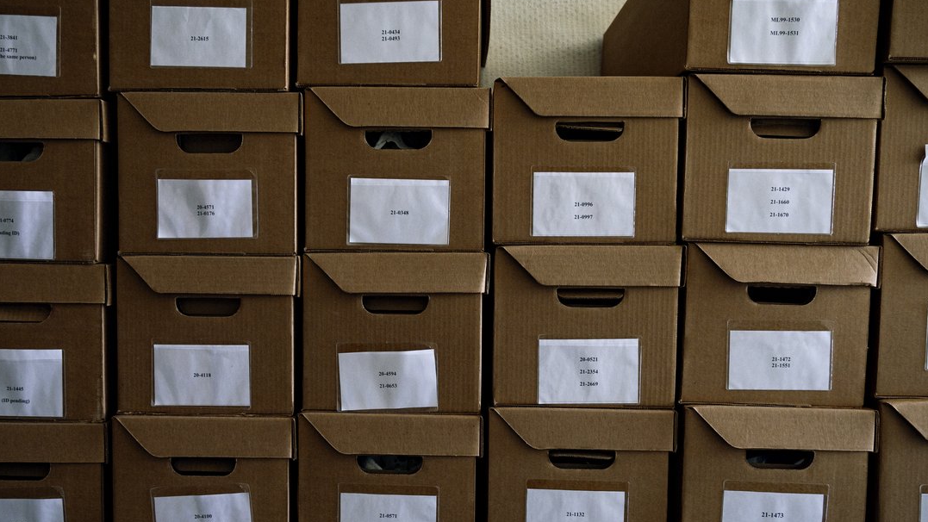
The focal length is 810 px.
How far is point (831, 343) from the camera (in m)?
1.409
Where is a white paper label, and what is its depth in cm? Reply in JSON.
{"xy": [778, 201], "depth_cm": 139.5}
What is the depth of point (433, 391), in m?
1.453
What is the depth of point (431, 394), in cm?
145.3
